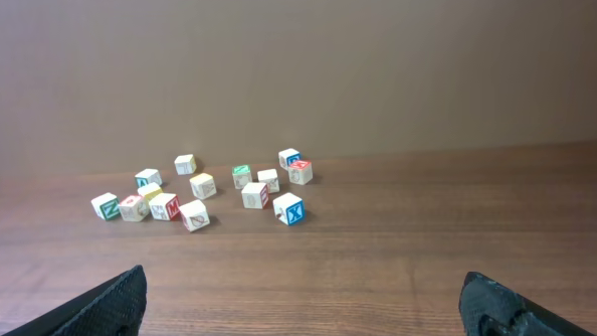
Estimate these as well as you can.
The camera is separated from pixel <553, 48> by 0.521 m.
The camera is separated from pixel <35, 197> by 0.634 m.
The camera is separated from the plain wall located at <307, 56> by 0.565 m.
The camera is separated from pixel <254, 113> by 0.618 m.
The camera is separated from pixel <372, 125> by 0.606 m.
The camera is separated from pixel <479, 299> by 0.084 m.
